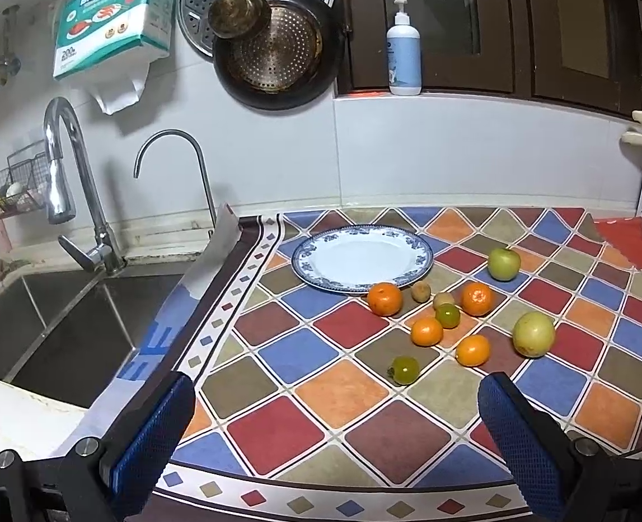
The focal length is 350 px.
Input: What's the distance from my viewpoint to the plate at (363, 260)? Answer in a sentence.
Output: The plate at (363, 260) sits 0.532 metres from the camera.
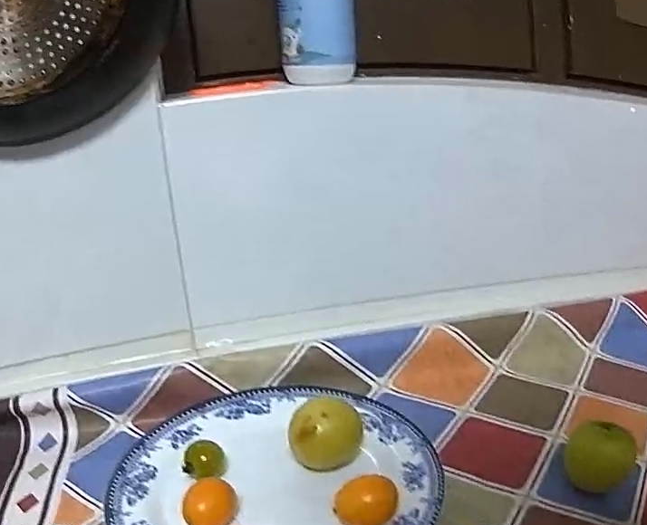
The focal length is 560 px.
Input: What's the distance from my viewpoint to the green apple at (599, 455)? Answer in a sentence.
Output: The green apple at (599, 455) sits 0.300 metres from the camera.
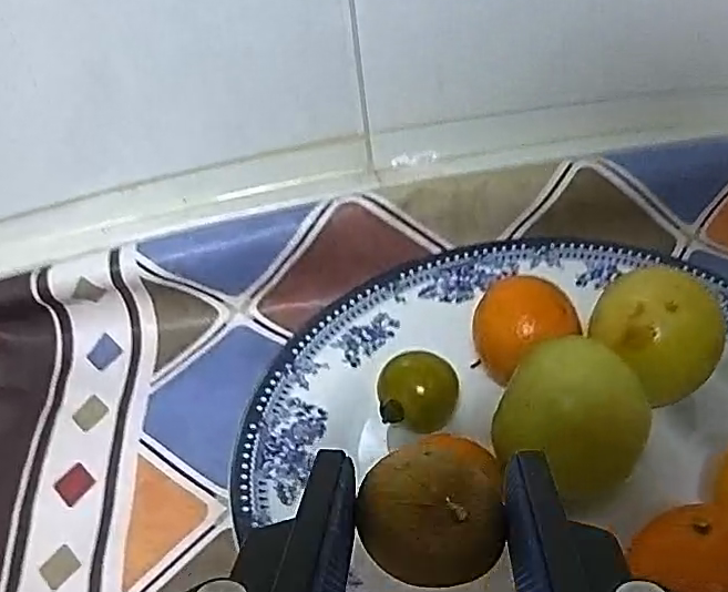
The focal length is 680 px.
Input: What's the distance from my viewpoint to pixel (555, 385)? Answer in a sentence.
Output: Pixel (555, 385) sits 0.184 metres from the camera.
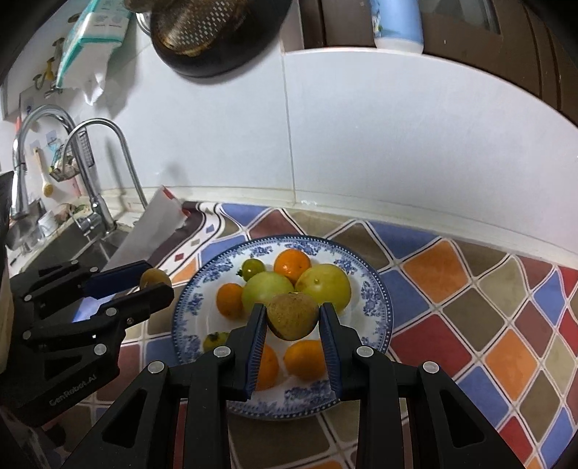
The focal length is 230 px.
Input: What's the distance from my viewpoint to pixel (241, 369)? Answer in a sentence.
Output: Pixel (241, 369) sits 0.069 metres from the camera.
